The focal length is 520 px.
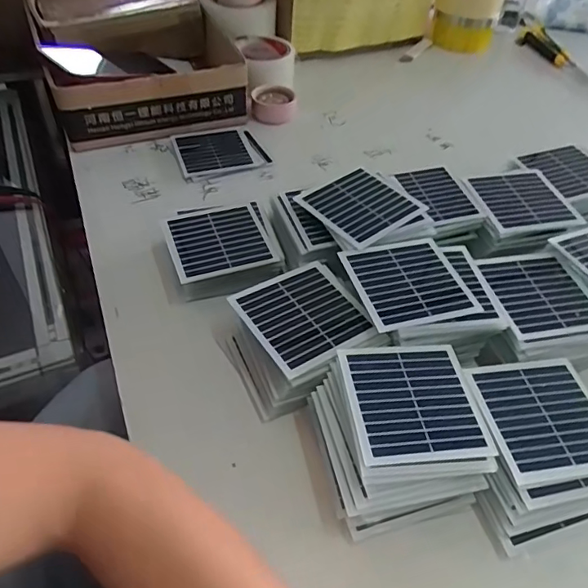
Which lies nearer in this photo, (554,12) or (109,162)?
(109,162)

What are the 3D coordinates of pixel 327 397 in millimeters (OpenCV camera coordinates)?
(24, 74, 371)

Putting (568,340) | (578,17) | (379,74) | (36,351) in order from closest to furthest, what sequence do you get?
(568,340) → (36,351) → (379,74) → (578,17)

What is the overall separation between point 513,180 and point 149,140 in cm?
42.5

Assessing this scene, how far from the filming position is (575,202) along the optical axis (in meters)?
0.541

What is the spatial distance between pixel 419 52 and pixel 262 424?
2.549 feet

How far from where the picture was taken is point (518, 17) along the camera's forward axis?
39.20 inches

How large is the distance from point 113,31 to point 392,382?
658mm

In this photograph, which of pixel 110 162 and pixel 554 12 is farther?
pixel 554 12

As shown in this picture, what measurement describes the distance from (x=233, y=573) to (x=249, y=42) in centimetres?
71.5

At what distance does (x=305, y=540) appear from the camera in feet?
1.071

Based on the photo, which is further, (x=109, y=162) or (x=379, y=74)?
(x=379, y=74)

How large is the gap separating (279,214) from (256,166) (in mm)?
131

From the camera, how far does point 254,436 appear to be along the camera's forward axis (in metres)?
0.381

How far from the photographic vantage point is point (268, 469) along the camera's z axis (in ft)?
1.190

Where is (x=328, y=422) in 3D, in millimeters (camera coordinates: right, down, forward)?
(24, 89, 359)

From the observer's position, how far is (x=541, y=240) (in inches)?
19.41

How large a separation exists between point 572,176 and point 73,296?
0.668 m

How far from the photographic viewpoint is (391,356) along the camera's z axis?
1.240 feet

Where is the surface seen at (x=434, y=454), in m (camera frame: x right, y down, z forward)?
(0.090, 0.102, 0.331)

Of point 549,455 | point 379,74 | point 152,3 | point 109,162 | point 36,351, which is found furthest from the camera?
point 379,74

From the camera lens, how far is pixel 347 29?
2.698 feet

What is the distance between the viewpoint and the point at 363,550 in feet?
1.067
